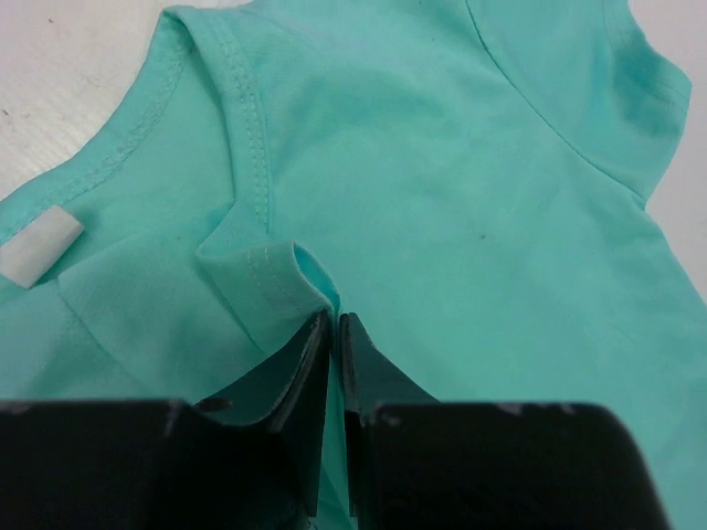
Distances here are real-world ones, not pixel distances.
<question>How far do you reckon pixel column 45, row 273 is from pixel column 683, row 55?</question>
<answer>39.1 centimeters</answer>
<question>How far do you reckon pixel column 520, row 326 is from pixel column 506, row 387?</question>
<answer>3.1 centimeters</answer>
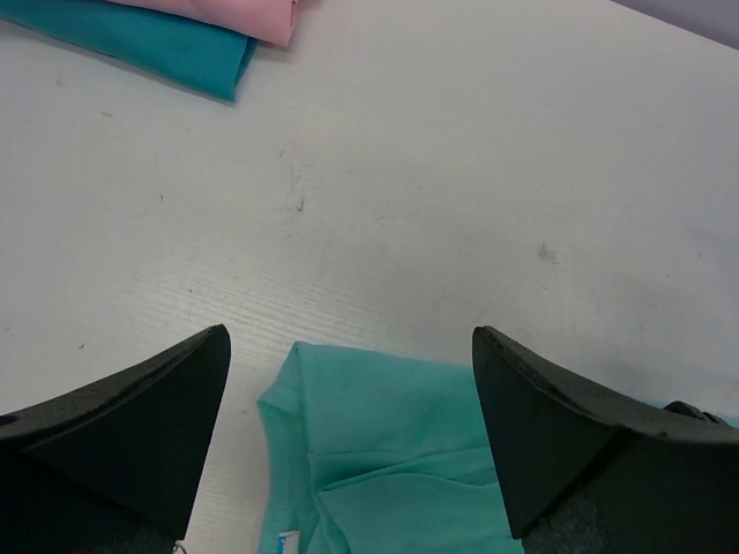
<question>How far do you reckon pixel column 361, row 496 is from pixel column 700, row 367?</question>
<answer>28.8 centimeters</answer>
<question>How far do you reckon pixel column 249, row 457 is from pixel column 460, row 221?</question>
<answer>22.5 centimeters</answer>
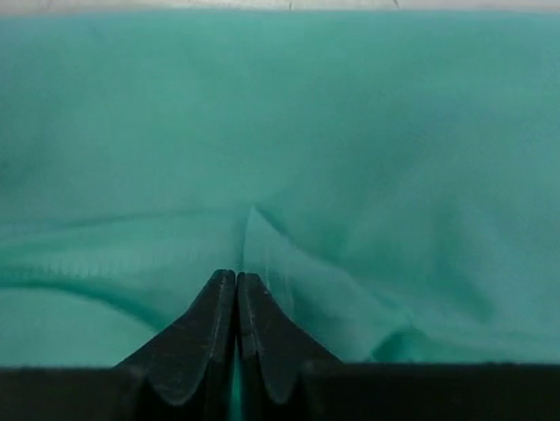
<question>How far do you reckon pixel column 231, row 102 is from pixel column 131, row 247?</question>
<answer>5.5 centimeters</answer>
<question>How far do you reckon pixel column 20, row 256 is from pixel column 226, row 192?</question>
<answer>6.9 centimeters</answer>
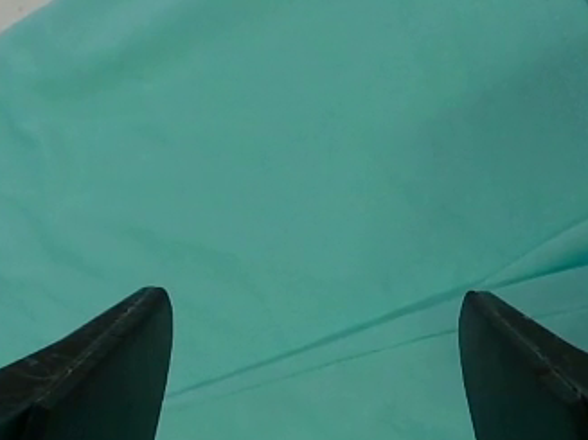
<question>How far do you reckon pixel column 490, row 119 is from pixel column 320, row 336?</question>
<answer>10.4 centimeters</answer>
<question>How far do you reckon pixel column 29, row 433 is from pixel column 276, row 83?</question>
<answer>22.9 centimeters</answer>
